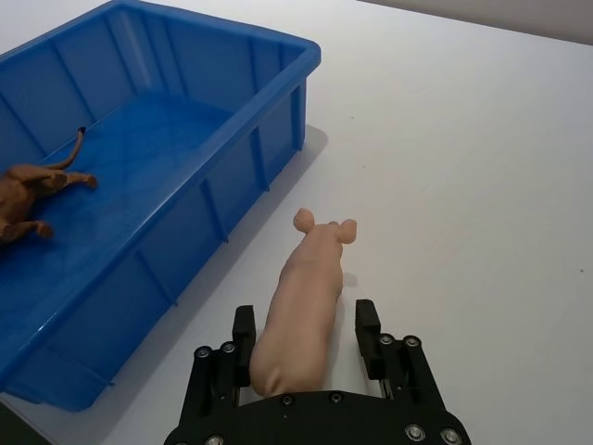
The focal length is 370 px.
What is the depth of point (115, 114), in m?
0.300
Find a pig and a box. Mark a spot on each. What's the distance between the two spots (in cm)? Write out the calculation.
Pig: at (306, 286), depth ≈ 16.1 cm
Box: at (268, 139), depth ≈ 22.1 cm
Gap in the image plane ≈ 8.1 cm
Depth gap = 22.1 − 16.1 = 6.0 cm
Distance = √(gap in the image plane² + depth gap²) = √(8.1² + 6.0²) = 10.1 cm
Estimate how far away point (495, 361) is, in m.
0.178
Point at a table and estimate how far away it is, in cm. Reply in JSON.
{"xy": [462, 185], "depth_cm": 24.9}
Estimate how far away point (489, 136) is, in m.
0.280
